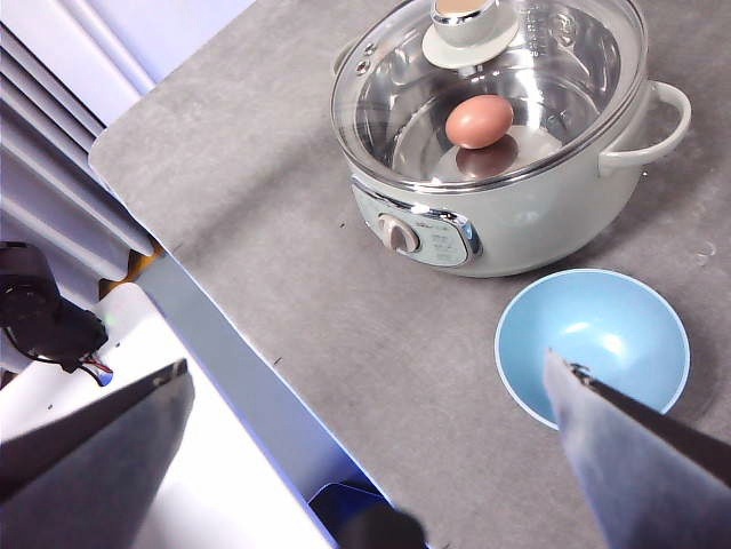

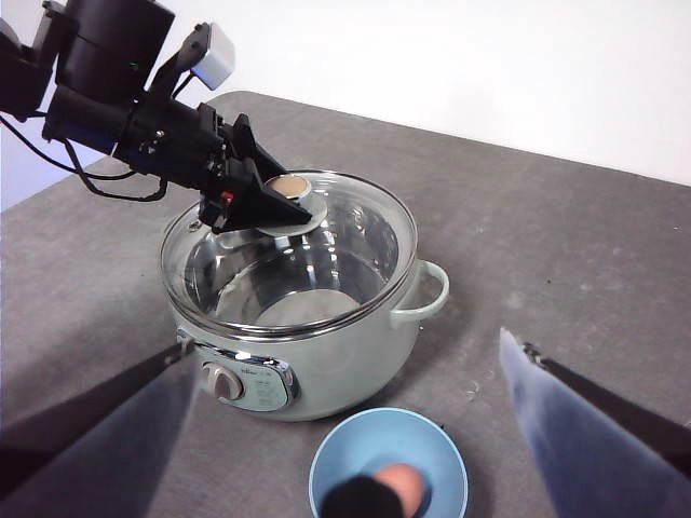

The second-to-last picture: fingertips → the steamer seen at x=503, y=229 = 0.256 m
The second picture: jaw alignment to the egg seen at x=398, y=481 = Right by 0.036 m, down by 0.230 m
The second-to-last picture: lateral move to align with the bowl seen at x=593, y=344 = Right by 0.163 m
